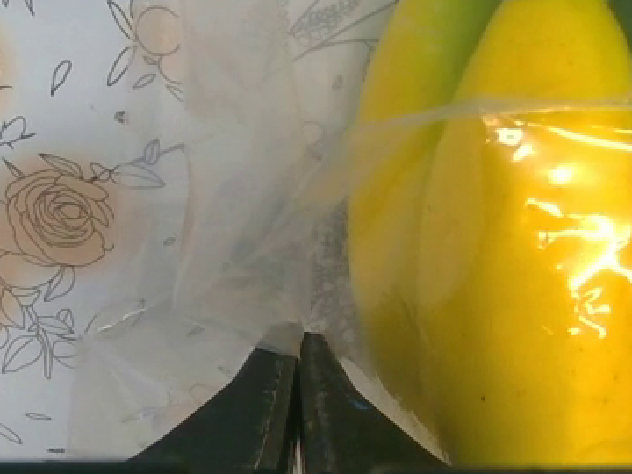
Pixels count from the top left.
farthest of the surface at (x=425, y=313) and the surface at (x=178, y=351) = surface at (x=178, y=351)
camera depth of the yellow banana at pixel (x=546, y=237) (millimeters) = 101
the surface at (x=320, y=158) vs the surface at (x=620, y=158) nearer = surface at (x=620, y=158)
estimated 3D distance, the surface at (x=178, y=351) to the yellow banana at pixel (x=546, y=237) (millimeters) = 110
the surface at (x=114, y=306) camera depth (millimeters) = 174
